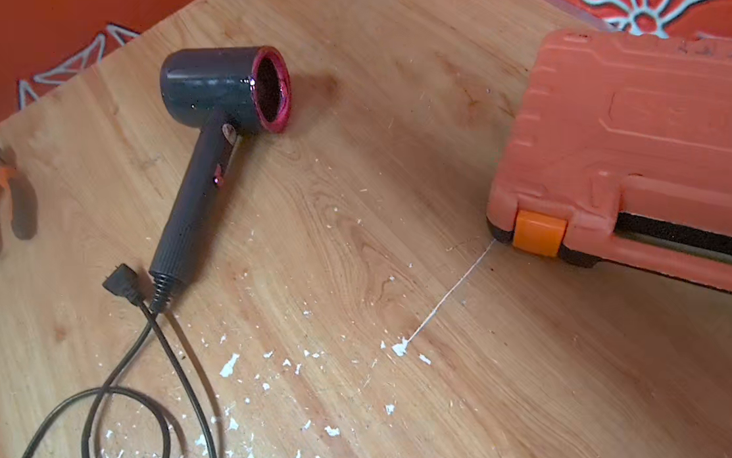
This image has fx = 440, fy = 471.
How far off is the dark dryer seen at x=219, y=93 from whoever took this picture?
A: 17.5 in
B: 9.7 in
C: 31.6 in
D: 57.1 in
A: 17.5 in
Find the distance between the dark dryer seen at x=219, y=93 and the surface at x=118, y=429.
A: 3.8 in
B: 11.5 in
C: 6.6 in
B: 11.5 in
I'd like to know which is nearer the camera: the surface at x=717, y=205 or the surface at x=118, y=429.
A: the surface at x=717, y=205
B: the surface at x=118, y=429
A: the surface at x=717, y=205
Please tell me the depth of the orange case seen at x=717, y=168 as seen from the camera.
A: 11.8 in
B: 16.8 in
A: 11.8 in
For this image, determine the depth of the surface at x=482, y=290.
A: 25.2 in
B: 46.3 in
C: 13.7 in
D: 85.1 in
C: 13.7 in
